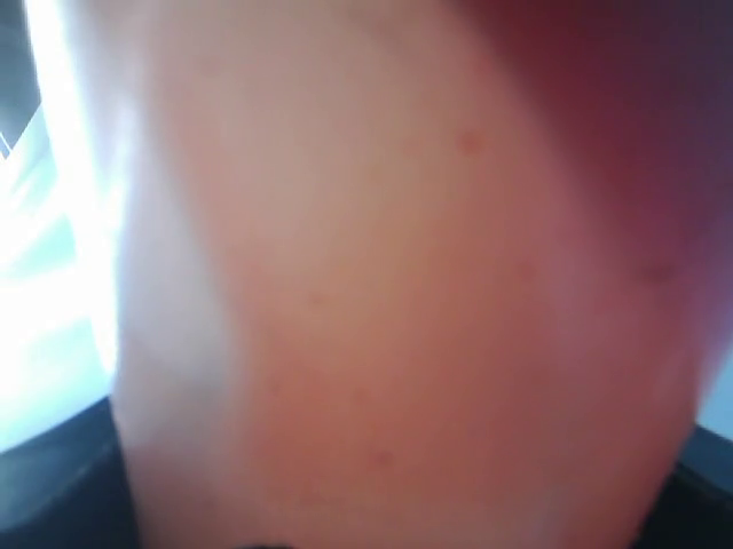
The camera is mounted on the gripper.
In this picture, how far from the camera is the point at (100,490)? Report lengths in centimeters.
By my estimate, the point at (100,490) is 7.1cm from the camera.
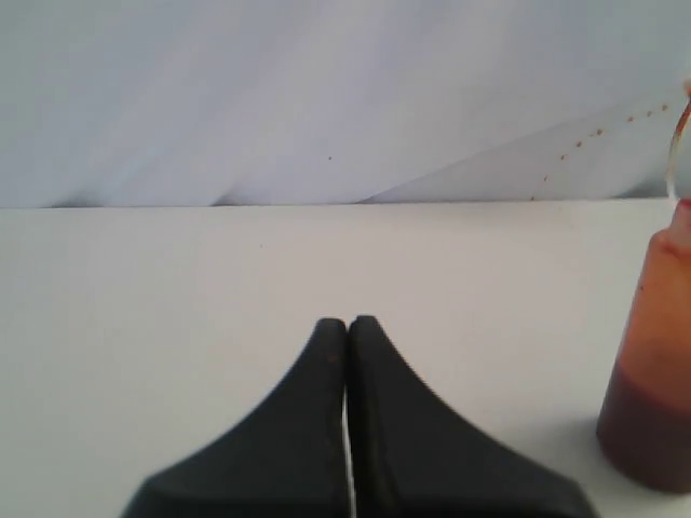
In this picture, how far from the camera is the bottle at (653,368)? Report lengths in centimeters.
By my estimate, the bottle at (653,368) is 30.3cm from the camera.
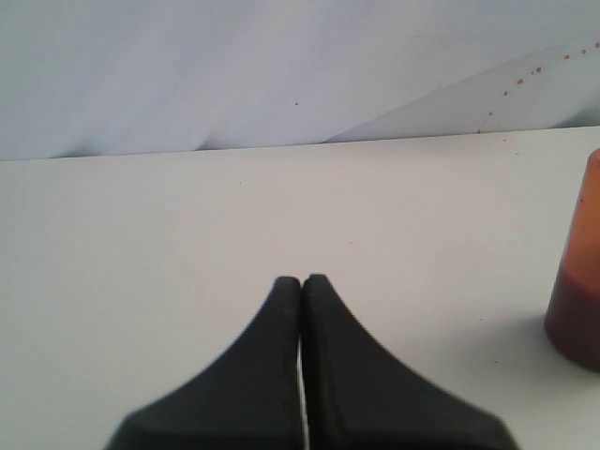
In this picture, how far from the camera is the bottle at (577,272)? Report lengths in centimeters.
By my estimate, the bottle at (577,272) is 30.5cm from the camera.
